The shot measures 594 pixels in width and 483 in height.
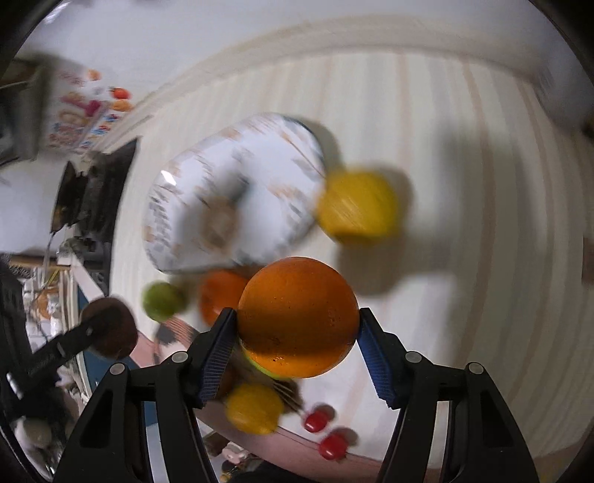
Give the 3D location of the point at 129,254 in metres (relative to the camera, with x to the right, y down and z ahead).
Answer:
(-0.329, 0.003, 0.367)

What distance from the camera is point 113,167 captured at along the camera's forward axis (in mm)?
440

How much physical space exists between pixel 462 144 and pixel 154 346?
0.494 metres

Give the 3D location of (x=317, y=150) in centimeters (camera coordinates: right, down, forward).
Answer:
(1.9, -9.1, 18.9)

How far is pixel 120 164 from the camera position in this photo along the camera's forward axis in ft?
1.464

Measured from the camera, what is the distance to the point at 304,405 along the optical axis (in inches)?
7.62

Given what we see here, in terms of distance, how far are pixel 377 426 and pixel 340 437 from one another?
1.47 inches

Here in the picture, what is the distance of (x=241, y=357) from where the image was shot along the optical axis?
0.753 ft

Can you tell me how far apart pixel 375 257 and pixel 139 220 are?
40.4 centimetres

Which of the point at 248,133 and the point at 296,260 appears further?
the point at 248,133

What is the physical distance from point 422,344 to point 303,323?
0.127 metres

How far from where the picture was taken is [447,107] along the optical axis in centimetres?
15.4

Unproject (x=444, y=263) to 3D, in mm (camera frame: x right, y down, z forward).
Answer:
(119, 9, 155)

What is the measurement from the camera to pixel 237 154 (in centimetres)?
24.1

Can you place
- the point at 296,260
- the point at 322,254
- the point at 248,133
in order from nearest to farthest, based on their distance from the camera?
the point at 296,260 < the point at 322,254 < the point at 248,133

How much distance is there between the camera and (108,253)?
42.7 centimetres

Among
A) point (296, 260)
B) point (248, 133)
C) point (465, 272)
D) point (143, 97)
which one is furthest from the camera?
point (143, 97)

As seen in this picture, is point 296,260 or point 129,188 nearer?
point 296,260

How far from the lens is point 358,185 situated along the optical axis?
13.3 centimetres

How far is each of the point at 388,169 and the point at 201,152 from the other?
0.221 m

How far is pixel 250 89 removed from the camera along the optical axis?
0.860 ft

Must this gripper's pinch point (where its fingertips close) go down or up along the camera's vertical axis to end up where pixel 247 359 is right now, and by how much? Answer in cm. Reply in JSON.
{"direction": "down", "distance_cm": 8.0}

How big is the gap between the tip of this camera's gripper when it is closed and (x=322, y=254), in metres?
0.083

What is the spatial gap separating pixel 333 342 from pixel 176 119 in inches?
17.72

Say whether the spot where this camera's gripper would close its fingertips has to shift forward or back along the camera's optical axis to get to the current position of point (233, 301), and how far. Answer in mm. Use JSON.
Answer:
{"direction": "forward", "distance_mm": 55}

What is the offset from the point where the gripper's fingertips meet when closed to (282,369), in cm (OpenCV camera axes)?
(-0.7, 1.7, -3.3)
